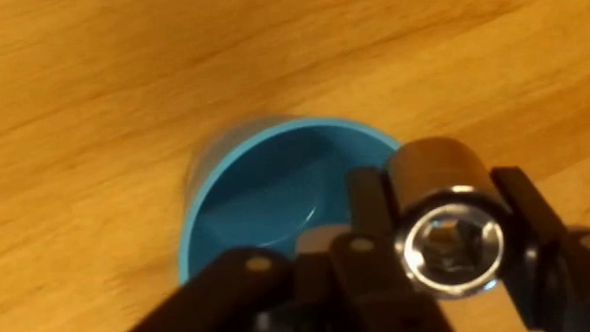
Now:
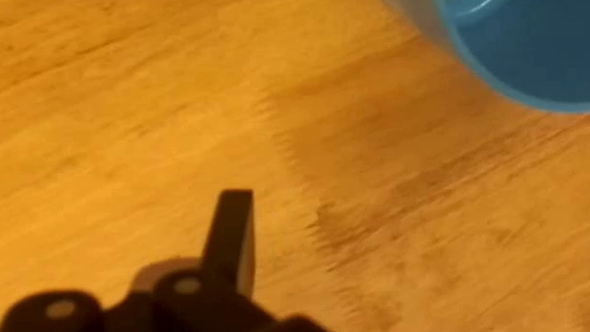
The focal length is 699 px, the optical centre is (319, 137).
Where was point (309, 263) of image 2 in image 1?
out of view
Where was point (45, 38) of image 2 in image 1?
out of view
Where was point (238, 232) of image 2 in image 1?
on the gripper
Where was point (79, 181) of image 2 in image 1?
out of view
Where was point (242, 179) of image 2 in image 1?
out of view
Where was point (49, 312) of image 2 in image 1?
on the gripper
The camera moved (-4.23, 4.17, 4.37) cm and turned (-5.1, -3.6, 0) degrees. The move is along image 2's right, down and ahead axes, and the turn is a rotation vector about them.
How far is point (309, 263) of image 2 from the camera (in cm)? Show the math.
Same point in image 1: out of view, so can't triangulate
Depth by eye ≈ 24.6 cm
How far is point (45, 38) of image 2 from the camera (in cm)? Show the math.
Same point in image 1: out of view, so can't triangulate
Depth by eye ≈ 20.9 cm
